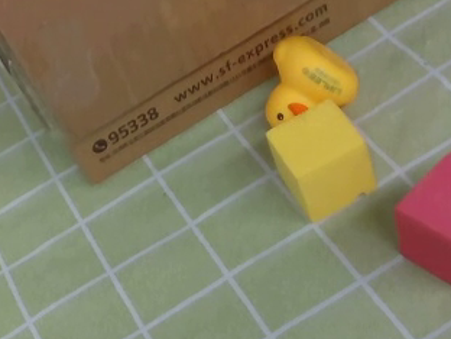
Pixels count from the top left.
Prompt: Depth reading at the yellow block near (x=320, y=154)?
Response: about 414mm

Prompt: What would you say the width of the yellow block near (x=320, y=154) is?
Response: about 42mm

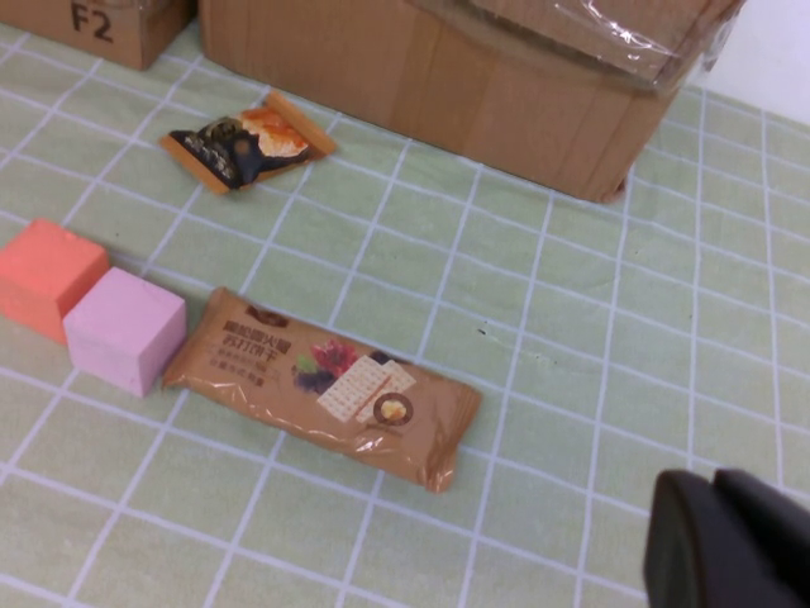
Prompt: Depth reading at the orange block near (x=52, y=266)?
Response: about 334mm

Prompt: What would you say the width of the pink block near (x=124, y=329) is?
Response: about 46mm

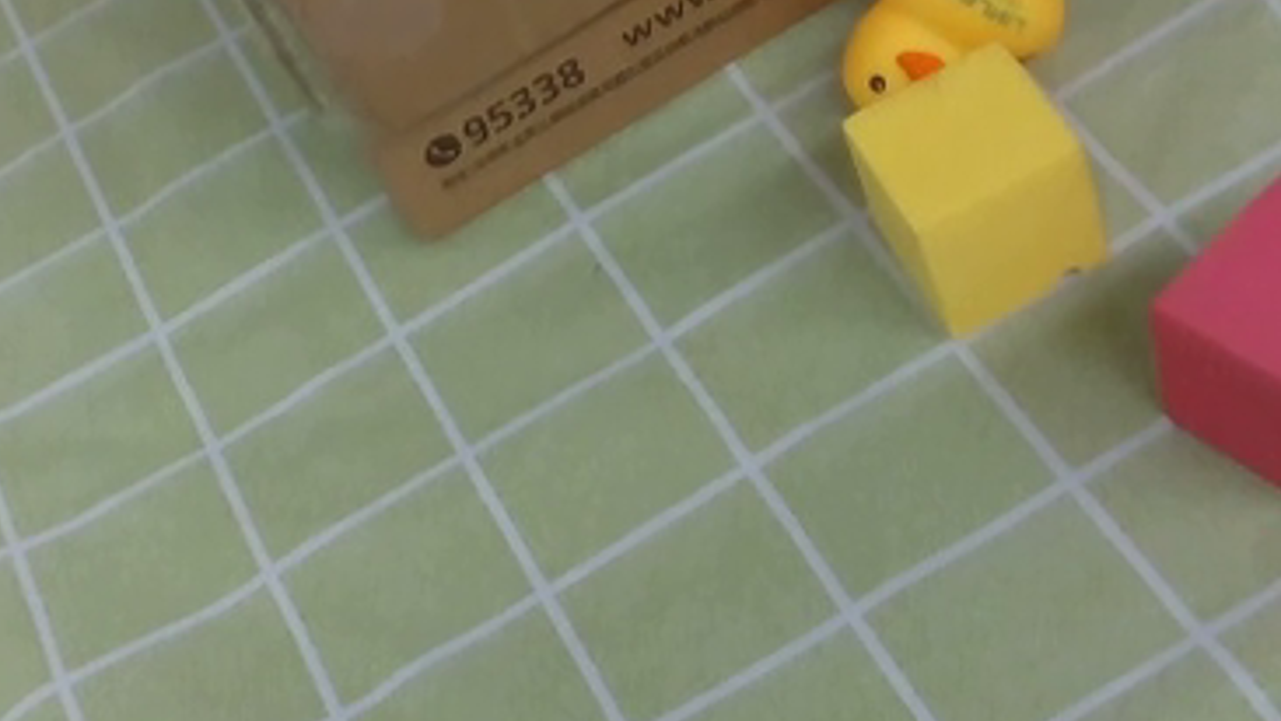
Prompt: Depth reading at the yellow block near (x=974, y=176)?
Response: about 416mm

